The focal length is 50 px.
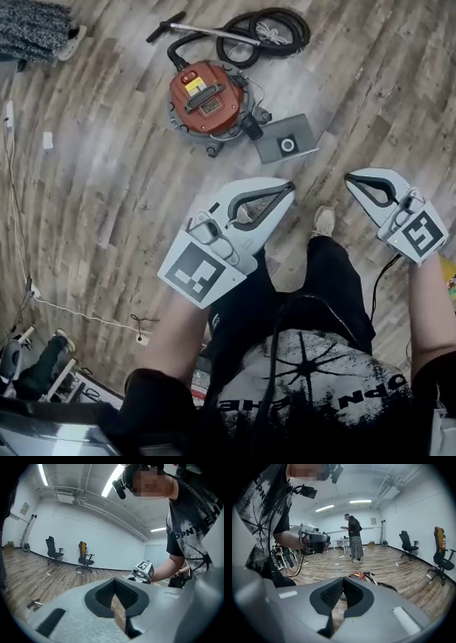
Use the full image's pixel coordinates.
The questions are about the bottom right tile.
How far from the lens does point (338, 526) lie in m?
4.498

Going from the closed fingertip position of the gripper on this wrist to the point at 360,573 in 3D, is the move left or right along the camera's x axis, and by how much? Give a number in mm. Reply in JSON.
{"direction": "right", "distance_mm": 241}

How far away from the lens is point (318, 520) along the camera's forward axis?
4.499 m

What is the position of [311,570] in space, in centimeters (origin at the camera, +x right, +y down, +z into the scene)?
(-119.9, 69.8, 175.3)

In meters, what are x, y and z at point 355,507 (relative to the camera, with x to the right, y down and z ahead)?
(1.014, -3.767, 3.740)

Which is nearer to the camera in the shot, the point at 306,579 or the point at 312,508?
the point at 306,579

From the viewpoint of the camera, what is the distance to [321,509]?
3.230 meters

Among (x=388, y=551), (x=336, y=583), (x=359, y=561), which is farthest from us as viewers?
(x=388, y=551)

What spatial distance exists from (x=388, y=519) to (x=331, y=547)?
525.6cm

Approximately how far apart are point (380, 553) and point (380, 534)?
102.96 inches

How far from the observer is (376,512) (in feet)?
11.361

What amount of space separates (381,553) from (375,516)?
10.728 feet

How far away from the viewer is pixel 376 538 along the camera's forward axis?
4.327 m

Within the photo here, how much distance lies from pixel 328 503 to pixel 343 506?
125.7 cm

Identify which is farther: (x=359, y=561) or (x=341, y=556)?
(x=341, y=556)

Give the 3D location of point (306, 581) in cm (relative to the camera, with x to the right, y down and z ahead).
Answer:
(-108.0, 86.7, 121.3)

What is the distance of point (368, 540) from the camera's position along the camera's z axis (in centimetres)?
449.9

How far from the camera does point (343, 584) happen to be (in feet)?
0.330

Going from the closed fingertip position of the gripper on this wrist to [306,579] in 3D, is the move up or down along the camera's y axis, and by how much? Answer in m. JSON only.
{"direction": "down", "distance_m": 0.787}

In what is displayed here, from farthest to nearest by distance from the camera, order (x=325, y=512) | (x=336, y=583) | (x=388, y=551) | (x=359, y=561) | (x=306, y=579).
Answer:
(x=325, y=512) > (x=388, y=551) > (x=359, y=561) > (x=306, y=579) > (x=336, y=583)

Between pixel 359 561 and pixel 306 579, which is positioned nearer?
pixel 306 579

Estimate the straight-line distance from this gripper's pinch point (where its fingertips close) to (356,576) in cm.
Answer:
61.2

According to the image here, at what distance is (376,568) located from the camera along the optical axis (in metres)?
1.422

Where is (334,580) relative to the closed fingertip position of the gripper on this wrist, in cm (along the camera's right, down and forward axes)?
(-1.0, 0.1, -1.5)

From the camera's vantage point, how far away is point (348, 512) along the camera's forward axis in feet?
13.094

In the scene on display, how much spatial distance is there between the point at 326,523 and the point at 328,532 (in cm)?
93.3

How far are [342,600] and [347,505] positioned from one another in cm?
531.3
